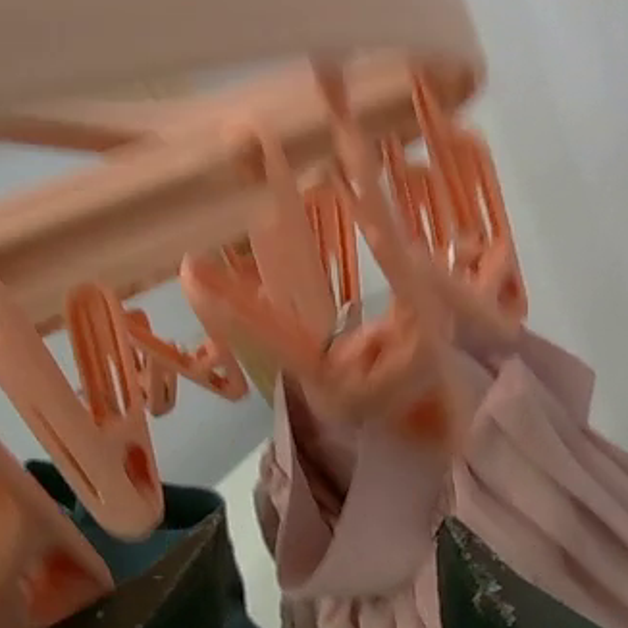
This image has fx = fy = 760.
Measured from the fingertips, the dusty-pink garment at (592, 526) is 0.14 meters away.
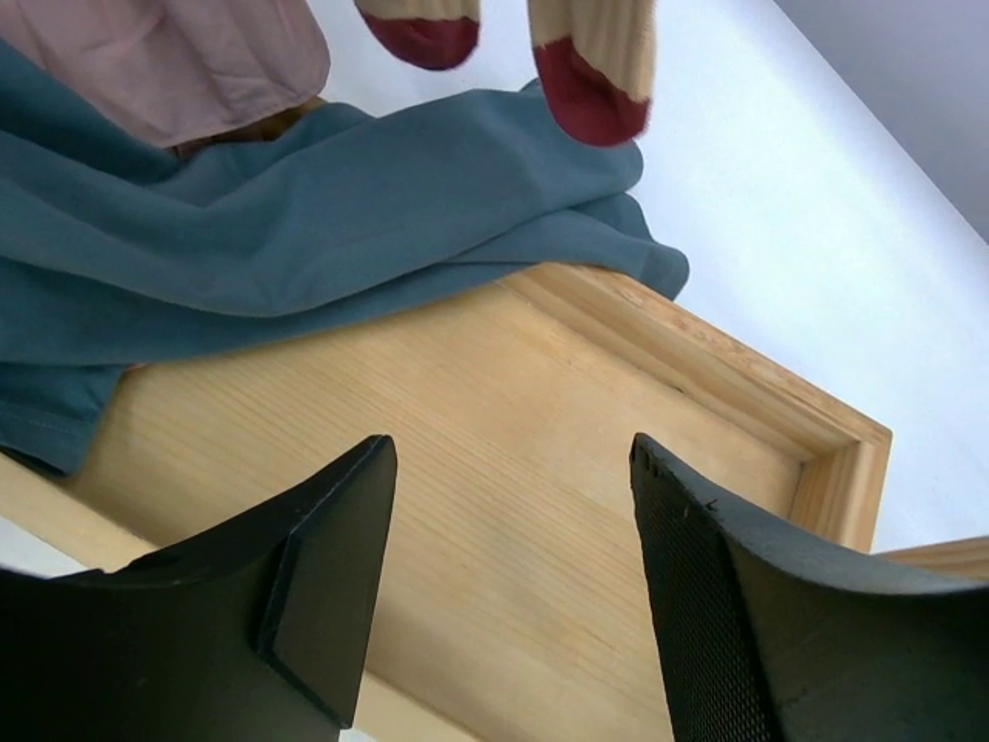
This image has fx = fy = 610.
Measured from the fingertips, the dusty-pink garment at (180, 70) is 0.23 meters away.
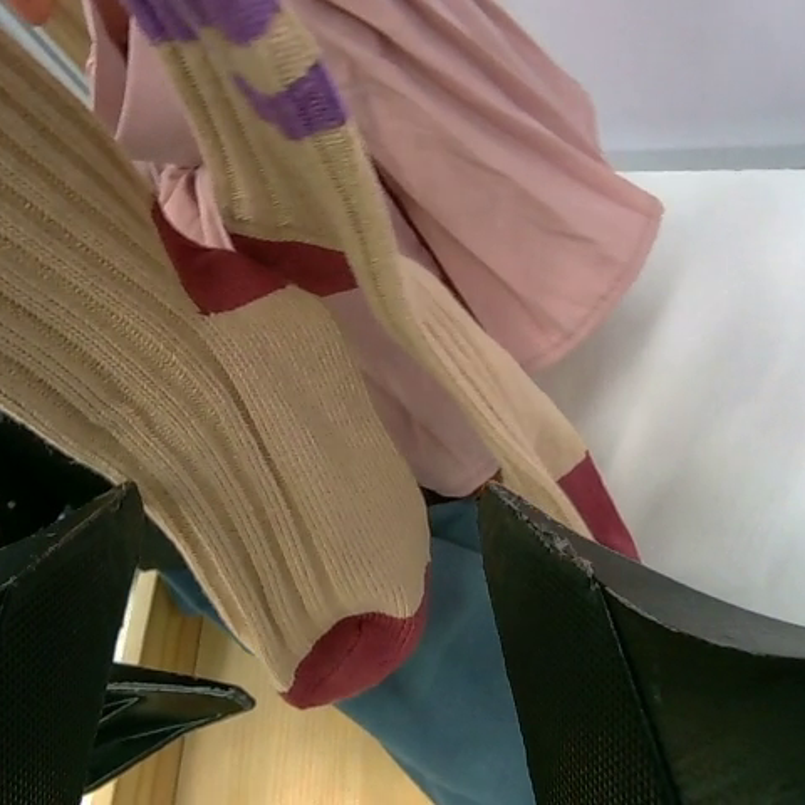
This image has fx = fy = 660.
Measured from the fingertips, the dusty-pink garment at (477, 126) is 0.16 meters away.
